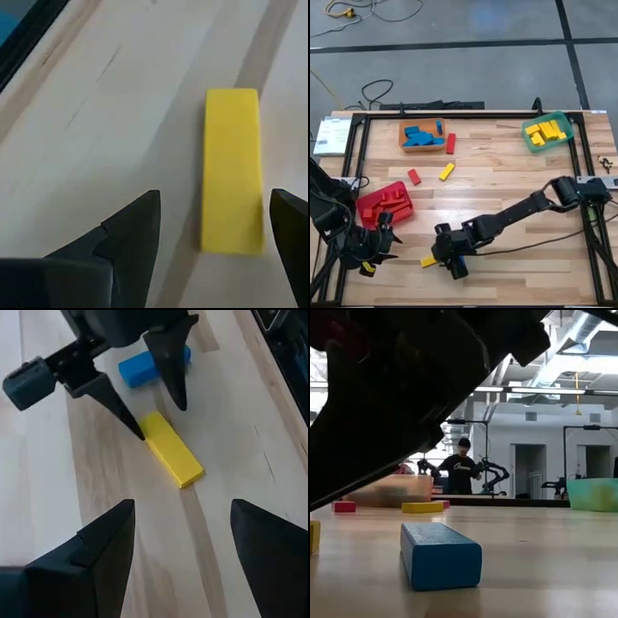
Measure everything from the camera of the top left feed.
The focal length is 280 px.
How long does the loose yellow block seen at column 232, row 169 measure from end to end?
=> 0.073 m
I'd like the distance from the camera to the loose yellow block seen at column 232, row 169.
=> 0.117 m
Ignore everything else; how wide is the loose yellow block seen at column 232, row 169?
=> 0.024 m
